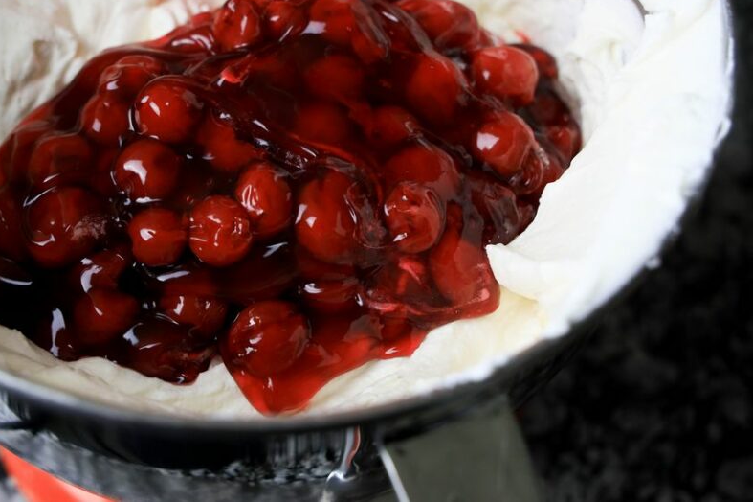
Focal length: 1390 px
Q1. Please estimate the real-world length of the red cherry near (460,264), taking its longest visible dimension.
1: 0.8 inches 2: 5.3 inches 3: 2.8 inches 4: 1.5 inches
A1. 1

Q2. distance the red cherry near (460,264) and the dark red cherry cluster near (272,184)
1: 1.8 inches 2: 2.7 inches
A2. 1

